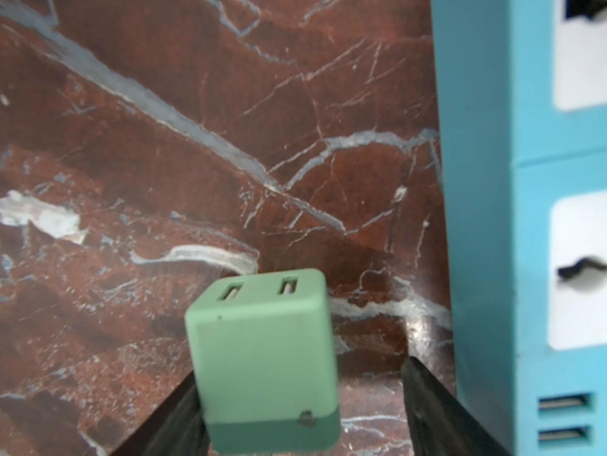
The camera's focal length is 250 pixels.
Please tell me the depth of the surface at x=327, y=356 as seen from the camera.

Close to 7.0 centimetres.

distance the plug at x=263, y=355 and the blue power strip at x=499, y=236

About 6.5 centimetres apart.

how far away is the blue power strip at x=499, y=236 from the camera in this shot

Somewhere near 5.7 centimetres.

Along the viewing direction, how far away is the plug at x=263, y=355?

Around 6.9 centimetres.

